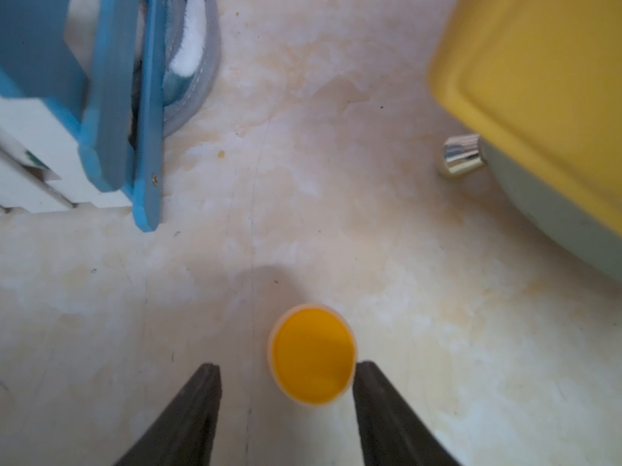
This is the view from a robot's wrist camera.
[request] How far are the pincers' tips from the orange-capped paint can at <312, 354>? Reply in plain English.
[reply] Straight-line range from the fingertips to the orange-capped paint can at <312, 354>: 0.5 inches.
